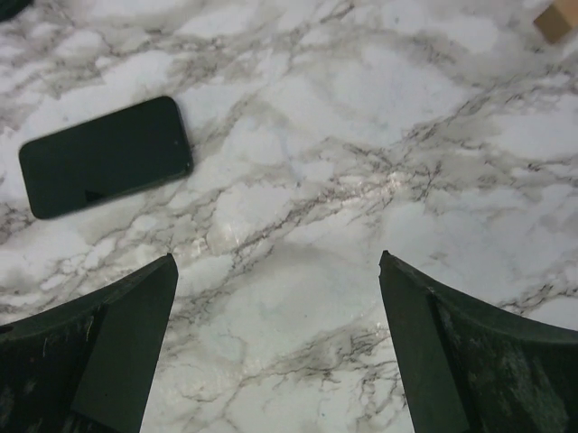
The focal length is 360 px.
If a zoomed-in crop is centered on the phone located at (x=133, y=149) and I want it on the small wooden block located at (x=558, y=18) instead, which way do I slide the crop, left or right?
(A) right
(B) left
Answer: (A) right
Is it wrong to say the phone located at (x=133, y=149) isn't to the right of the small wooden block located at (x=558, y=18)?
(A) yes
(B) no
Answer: (B) no
